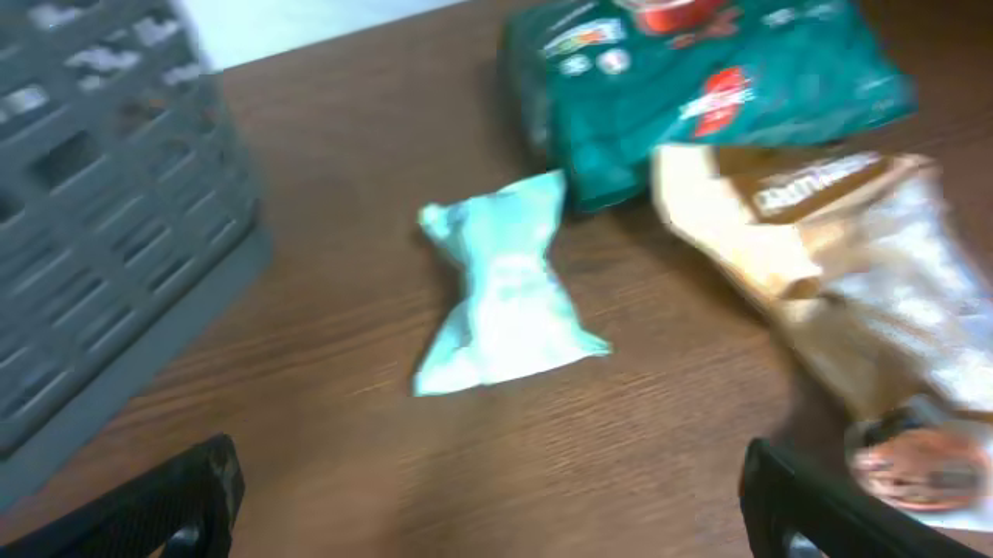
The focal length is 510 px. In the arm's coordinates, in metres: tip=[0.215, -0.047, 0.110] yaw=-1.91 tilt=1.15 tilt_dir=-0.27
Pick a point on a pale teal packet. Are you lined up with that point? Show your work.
Pale teal packet: at (505, 287)
Going straight down, the gripper lands: below the image
Error right in the image: about -0.006 m
Error up in the image: about 0.108 m
Image right, in the arm's axes = (cos(yaw), sin(yaw)) = (cos(-1.91), sin(-1.91)) = (-0.333, -0.943)
Image up, in the arm's axes = (-sin(yaw), cos(yaw)) = (0.943, -0.333)
Move = error right * image right + error up * image up = -0.006 * (-0.333, -0.943) + 0.108 * (0.943, -0.333) = (0.104, -0.030) m
Goal = tip + move = (0.215, -0.047) + (0.104, -0.030) = (0.319, -0.077) m
Distance to move = sqrt(0.104^2 + (-0.030)^2) = 0.108 m
Lined up (within 0.02 m)? 0.108 >= 0.02, so no
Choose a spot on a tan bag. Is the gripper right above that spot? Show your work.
Tan bag: at (854, 265)
Going straight down, the gripper lands: below the image
Error right in the image: about 0.149 m
Error up in the image: about 0.116 m
Image right, in the arm's axes = (cos(yaw), sin(yaw)) = (cos(-1.91), sin(-1.91)) = (-0.333, -0.943)
Image up, in the arm's axes = (-sin(yaw), cos(yaw)) = (0.943, -0.333)
Move = error right * image right + error up * image up = 0.149 * (-0.333, -0.943) + 0.116 * (0.943, -0.333) = (0.060, -0.179) m
Goal = tip + move = (0.215, -0.047) + (0.060, -0.179) = (0.275, -0.226) m
Distance to move = sqrt(0.060^2 + (-0.179)^2) = 0.189 m
Lined up (within 0.02 m)? 0.189 >= 0.02, so no
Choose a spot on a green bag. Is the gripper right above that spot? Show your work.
Green bag: at (700, 86)
Going straight down, the gripper lands: below the image
Error right in the image: about 0.109 m
Error up in the image: about 0.238 m
Image right, in the arm's axes = (cos(yaw), sin(yaw)) = (cos(-1.91), sin(-1.91)) = (-0.333, -0.943)
Image up, in the arm's axes = (-sin(yaw), cos(yaw)) = (0.943, -0.333)
Move = error right * image right + error up * image up = 0.109 * (-0.333, -0.943) + 0.238 * (0.943, -0.333) = (0.188, -0.182) m
Goal = tip + move = (0.215, -0.047) + (0.188, -0.182) = (0.403, -0.229) m
Distance to move = sqrt(0.188^2 + (-0.182)^2) = 0.262 m
Lined up (within 0.02 m)? 0.262 >= 0.02, so no
